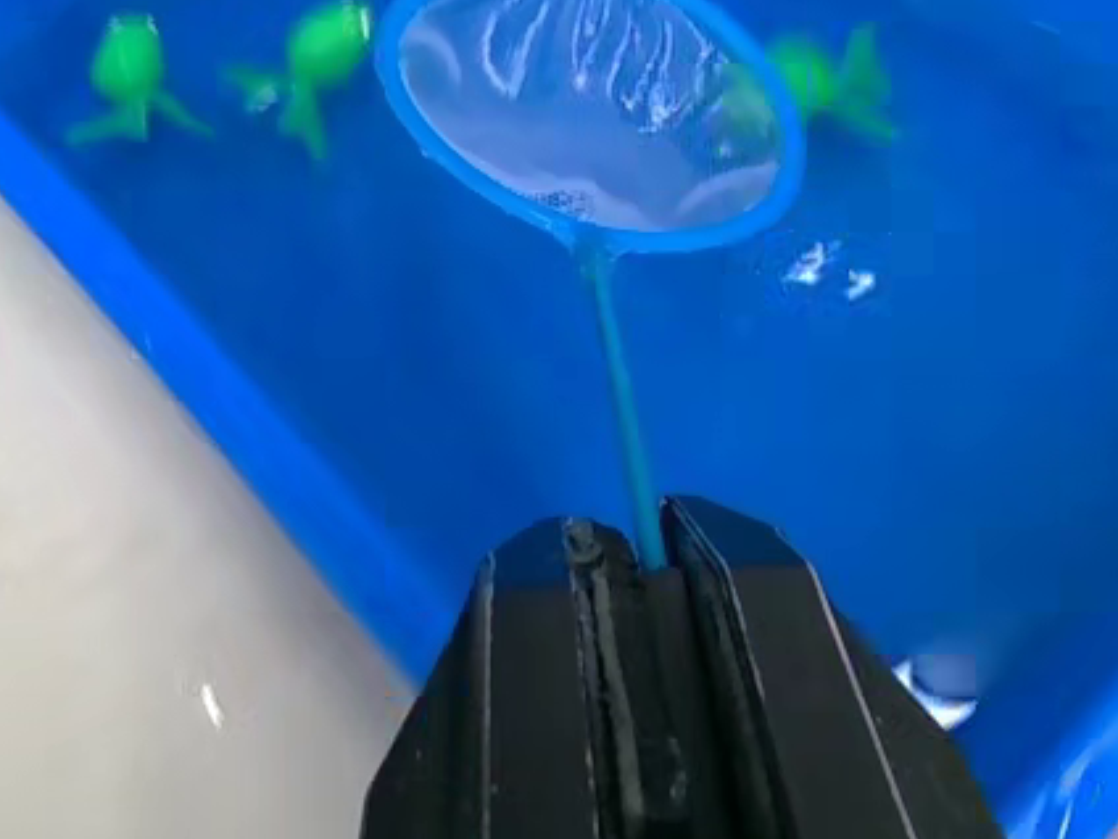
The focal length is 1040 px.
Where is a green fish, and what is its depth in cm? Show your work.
Location: (127, 69)
Edges: (134, 16), (139, 140)
Size in the image = sqrt((139 - 134)^2 + (140 - 16)^2) = 124 px
Actual size: about 2.7 cm
Depth = focal length * actual size / size in the image = 1040 * 2.7 / 124 = 22.6 cm
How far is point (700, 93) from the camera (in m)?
0.181
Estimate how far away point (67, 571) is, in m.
0.229
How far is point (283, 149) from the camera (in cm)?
22.7
